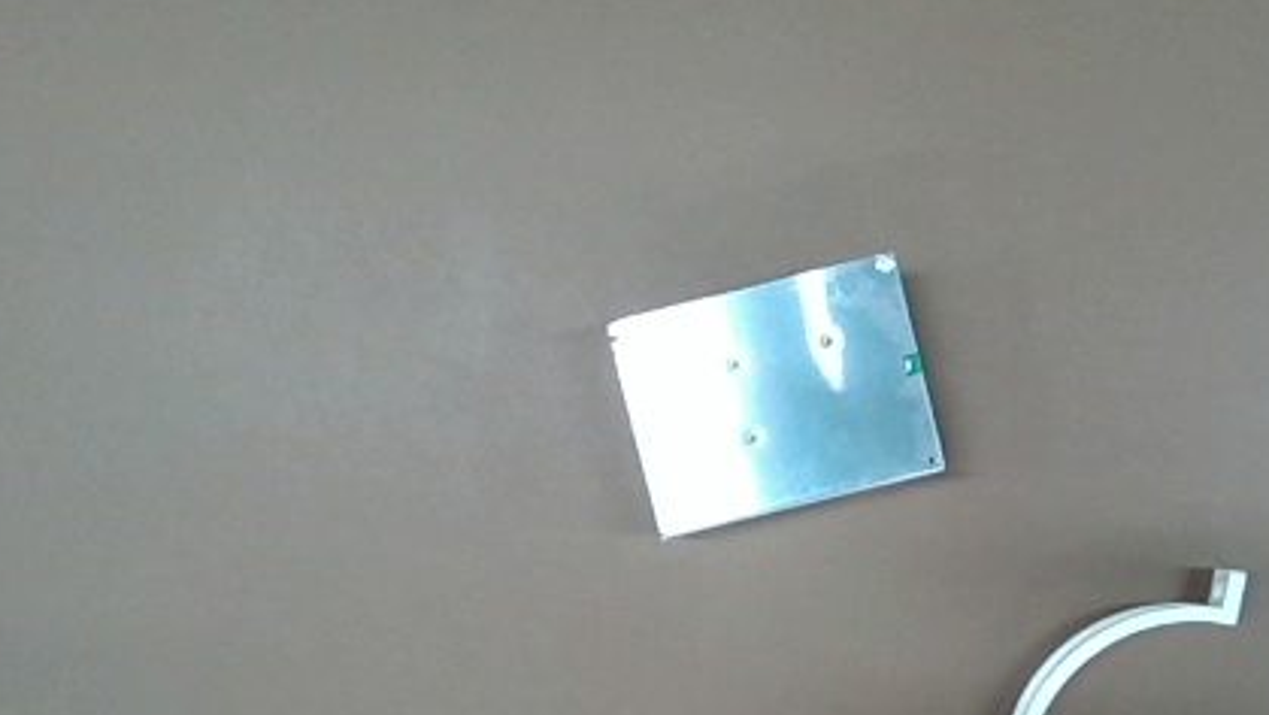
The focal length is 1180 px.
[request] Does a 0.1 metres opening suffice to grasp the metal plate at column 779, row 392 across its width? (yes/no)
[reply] no
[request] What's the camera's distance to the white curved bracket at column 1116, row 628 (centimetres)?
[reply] Roughly 53.5 centimetres from the viewpoint.
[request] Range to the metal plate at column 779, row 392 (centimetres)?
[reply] The camera is 51.8 centimetres from the metal plate at column 779, row 392.
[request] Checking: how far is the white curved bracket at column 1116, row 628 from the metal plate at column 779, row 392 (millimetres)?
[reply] I get 187 millimetres.
